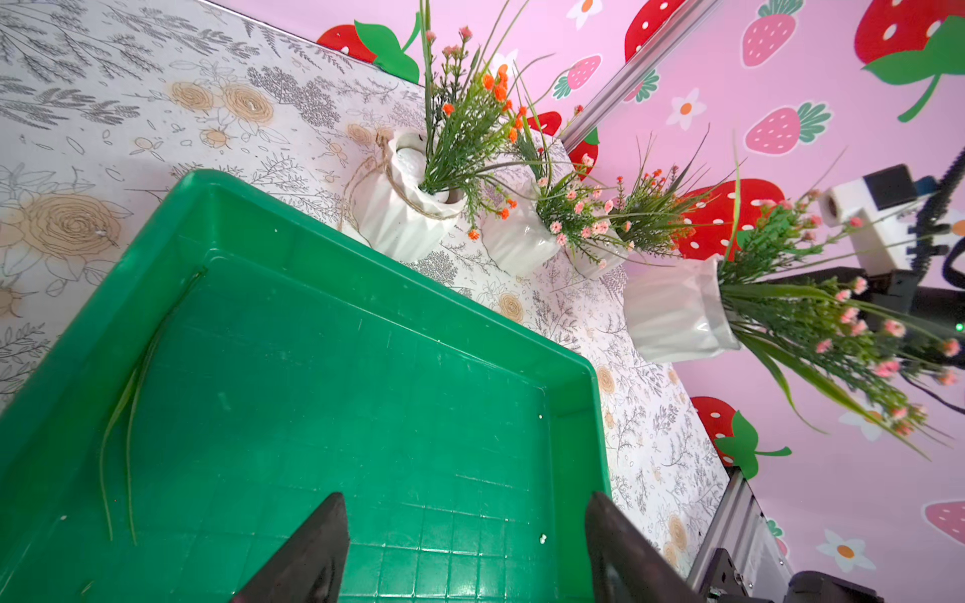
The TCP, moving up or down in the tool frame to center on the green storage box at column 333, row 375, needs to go 3 inches down.
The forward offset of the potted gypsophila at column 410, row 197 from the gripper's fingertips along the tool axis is 9 inches.
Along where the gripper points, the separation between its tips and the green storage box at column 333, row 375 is 6 inches.
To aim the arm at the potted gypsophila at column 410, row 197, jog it 2 inches to the left and 2 inches up.
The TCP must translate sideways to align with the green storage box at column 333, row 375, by 4 inches to the left.
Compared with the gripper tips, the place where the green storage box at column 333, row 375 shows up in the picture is higher.
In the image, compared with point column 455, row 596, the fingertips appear higher.
